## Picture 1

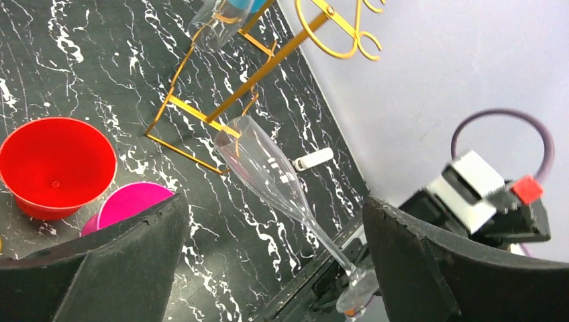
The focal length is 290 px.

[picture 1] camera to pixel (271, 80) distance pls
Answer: about 689 mm
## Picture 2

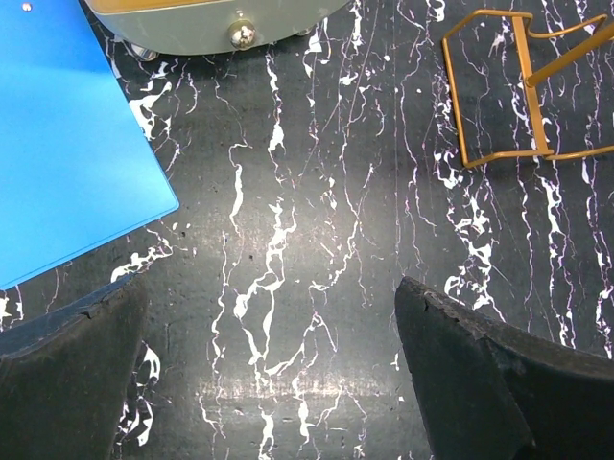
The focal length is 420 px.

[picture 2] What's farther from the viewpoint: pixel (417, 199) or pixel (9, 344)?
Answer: pixel (417, 199)
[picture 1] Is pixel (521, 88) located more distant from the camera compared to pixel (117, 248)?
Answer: yes
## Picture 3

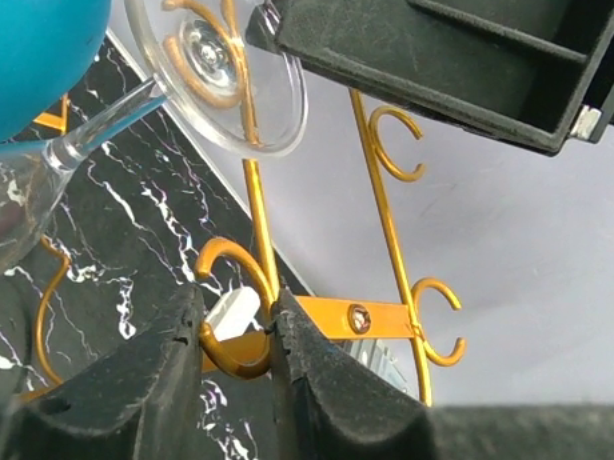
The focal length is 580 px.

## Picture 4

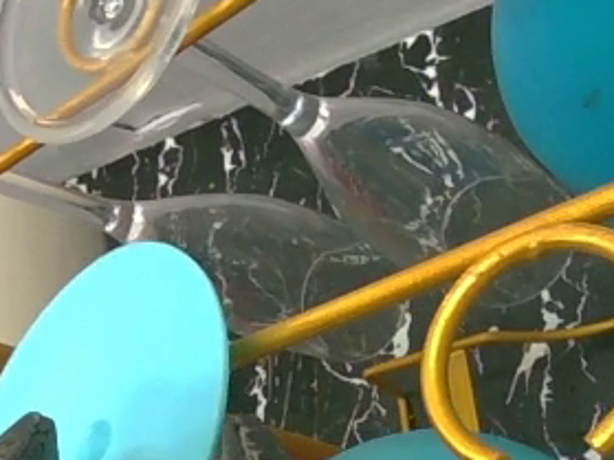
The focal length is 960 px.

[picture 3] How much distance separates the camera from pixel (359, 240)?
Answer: about 762 mm
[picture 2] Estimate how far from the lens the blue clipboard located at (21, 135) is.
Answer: about 324 mm
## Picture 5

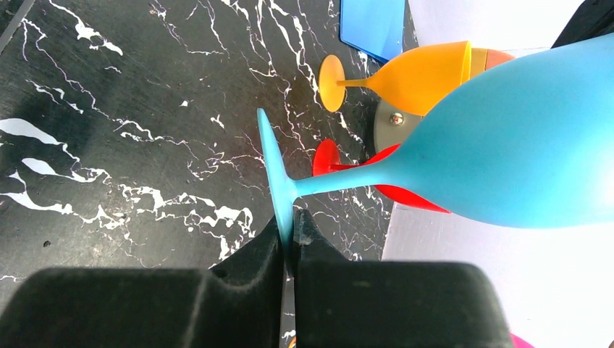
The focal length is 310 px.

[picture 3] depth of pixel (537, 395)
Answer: about 855 mm
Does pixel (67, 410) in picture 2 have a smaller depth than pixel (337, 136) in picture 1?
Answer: yes
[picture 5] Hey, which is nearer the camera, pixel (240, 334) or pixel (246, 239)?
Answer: pixel (240, 334)
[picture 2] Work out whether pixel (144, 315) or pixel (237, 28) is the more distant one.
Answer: pixel (237, 28)
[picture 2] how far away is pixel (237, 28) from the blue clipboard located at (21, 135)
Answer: about 199 mm
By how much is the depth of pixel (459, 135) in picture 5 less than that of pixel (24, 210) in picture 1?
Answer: 221 mm
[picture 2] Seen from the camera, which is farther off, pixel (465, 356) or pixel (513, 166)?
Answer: pixel (513, 166)
